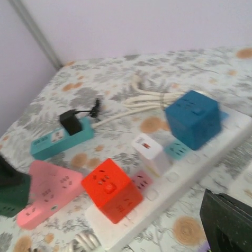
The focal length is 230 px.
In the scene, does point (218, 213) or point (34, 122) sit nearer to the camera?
point (218, 213)

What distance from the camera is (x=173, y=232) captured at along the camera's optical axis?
33.0 centimetres

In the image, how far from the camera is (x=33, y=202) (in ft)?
1.343

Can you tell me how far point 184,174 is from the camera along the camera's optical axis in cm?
35.1

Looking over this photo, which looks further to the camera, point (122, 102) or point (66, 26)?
point (66, 26)

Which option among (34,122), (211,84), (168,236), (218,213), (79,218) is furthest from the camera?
(34,122)

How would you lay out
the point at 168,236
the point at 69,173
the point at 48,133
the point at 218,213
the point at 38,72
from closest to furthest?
the point at 218,213 → the point at 168,236 → the point at 69,173 → the point at 48,133 → the point at 38,72

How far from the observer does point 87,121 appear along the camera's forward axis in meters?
0.526

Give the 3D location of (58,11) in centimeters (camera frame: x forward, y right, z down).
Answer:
(70.0, -21.5, -36.2)

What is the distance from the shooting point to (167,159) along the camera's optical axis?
0.351 meters

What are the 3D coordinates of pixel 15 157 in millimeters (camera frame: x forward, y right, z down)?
(577, -296, 86)

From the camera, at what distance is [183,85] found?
21.05 inches

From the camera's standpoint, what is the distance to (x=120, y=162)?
447 mm

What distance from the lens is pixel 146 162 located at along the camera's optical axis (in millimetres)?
361

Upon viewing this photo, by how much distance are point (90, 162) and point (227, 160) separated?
0.834 feet

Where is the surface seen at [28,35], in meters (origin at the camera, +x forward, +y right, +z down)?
(0.777, -0.350, -0.324)

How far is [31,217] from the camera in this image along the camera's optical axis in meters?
0.393

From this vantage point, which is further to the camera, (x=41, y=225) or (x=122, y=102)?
(x=122, y=102)

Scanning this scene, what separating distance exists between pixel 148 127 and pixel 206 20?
284 mm

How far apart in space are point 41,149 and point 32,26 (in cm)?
50.0

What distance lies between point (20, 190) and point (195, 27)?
1.718 ft

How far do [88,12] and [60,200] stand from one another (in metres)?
0.531

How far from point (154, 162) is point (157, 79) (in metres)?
0.301
